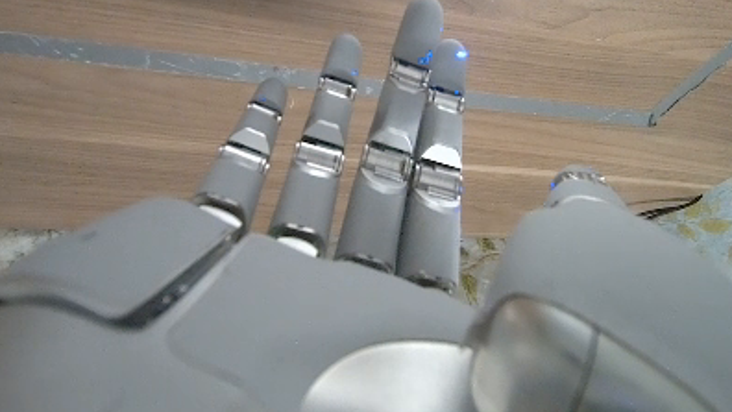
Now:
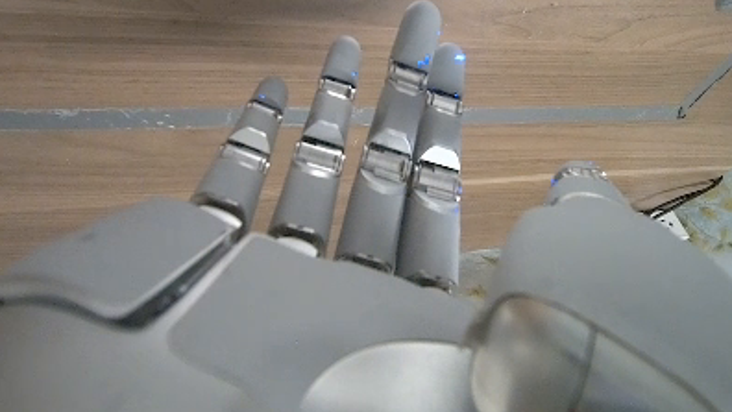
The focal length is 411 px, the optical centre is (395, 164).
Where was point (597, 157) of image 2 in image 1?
[569, 158]
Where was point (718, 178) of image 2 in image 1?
[697, 196]
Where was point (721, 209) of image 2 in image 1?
[700, 229]
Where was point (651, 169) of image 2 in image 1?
[622, 176]
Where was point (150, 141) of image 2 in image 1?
[66, 74]
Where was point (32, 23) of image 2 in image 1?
out of view
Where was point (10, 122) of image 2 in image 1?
out of view
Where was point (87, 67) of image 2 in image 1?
out of view
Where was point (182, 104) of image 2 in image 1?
[94, 38]
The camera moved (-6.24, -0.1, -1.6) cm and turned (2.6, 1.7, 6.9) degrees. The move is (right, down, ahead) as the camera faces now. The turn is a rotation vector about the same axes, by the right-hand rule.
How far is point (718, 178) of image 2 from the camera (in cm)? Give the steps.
In image 1: (697, 196)
Lens distortion: small
Without the rotation = (697, 196) rotated by (-2.6, -1.7, -6.9) degrees = (682, 179)
Disparity in x = 682 − 718 = -36 px
Pixels from centre = 682 − 395 = 287 px
Depth = (focal length × move right − pixels from centre × move ahead) / disparity = (411 × (-6.24) − 287 × (-1.6)) / (-36) = (-2564.64 − (-459.2)) / (-36) = -2105.44 / (-36) = 58.5 cm
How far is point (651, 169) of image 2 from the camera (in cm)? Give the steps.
In image 1: (622, 176)
Lens distortion: small
Without the rotation = (622, 176) rotated by (-2.6, -1.7, -6.9) degrees = (607, 168)
Disparity in x = 607 − 651 = -44 px
Pixels from centre = 607 − 395 = 212 px
Depth = (focal length × move right − pixels from centre × move ahead) / disparity = (411 × (-6.24) − 212 × (-1.6)) / (-44) = (-2564.64 − (-339.2)) / (-44) = -2225.44 / (-44) = 50.6 cm
